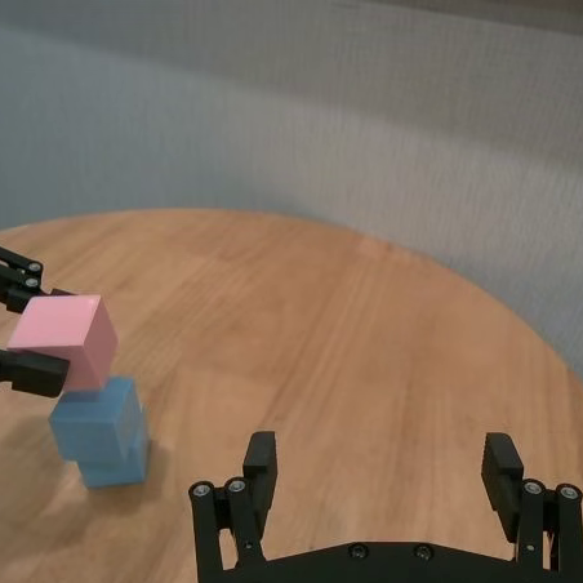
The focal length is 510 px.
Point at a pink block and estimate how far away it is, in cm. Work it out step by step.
Pixel: (67, 328)
Endpoints: (8, 343), (116, 343)
Apparent size = 116 - 8 = 108 px
Physical size ≈ 4.4 cm
Distance from the camera = focal length * physical size / apparent size = 510 * 4.4 / 108 = 20.8 cm
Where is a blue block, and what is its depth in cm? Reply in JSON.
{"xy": [93, 424], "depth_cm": 23.4}
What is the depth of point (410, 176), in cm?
47.9
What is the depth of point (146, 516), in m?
0.26
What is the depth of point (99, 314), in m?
0.23
